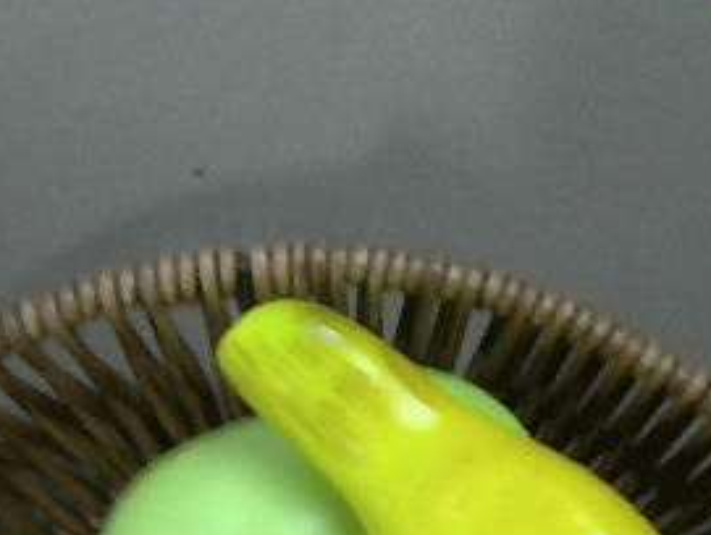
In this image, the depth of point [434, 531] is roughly 5.7 inches.
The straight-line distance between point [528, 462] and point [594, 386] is 2.6 inches.
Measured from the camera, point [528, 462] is 5.8 inches away.
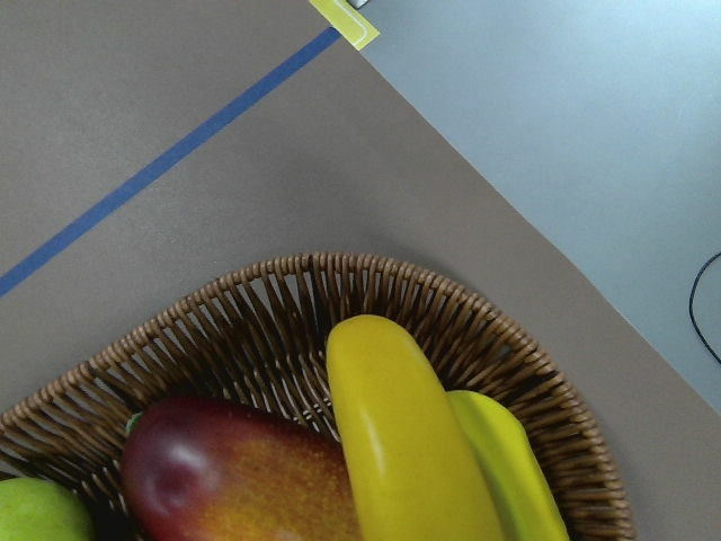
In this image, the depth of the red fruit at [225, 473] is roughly 7.4 inches.
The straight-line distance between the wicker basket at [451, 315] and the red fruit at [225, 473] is 4.3 inches.
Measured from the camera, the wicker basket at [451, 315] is 8.9 inches away.
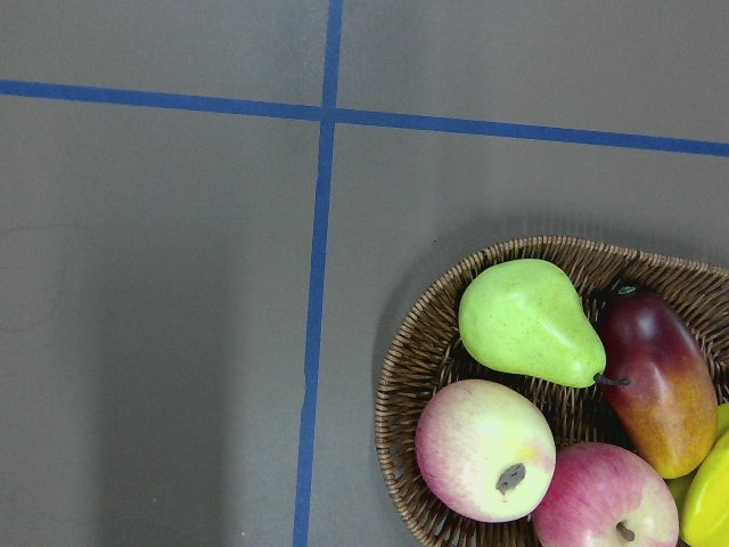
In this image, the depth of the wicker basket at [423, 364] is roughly 14.1 inches.
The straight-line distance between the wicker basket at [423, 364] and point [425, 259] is 2.9 inches.
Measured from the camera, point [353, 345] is 14.4 inches away.
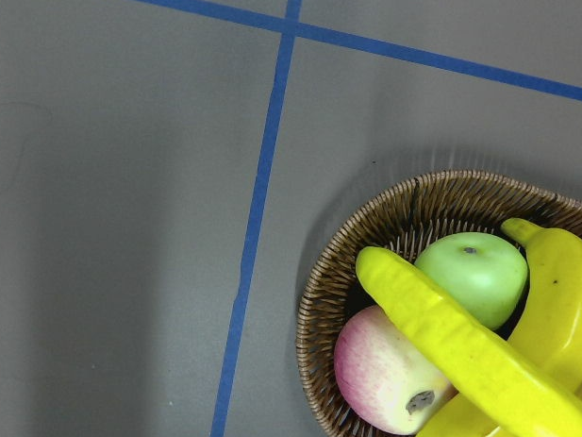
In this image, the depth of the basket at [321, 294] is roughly 11.9 inches.
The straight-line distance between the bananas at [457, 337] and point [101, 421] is 10.4 inches.
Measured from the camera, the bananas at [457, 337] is 9.1 inches away.
